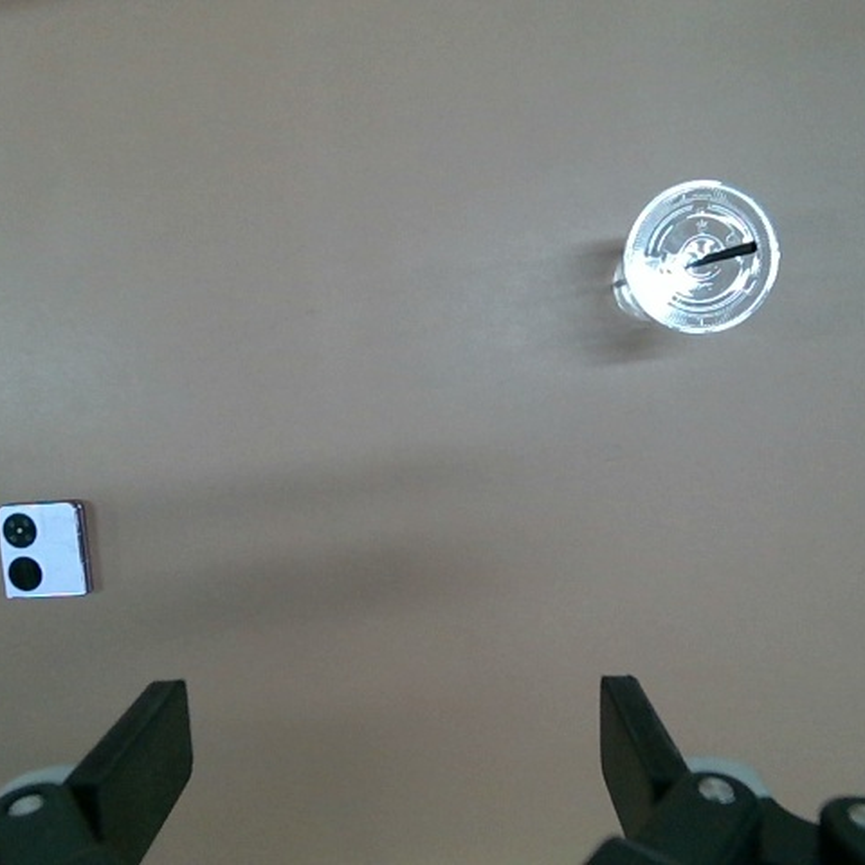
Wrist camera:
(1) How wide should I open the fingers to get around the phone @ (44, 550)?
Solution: Around 8.0 centimeters across.
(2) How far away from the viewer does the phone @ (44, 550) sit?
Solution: The phone @ (44, 550) sits about 61.6 centimeters away.
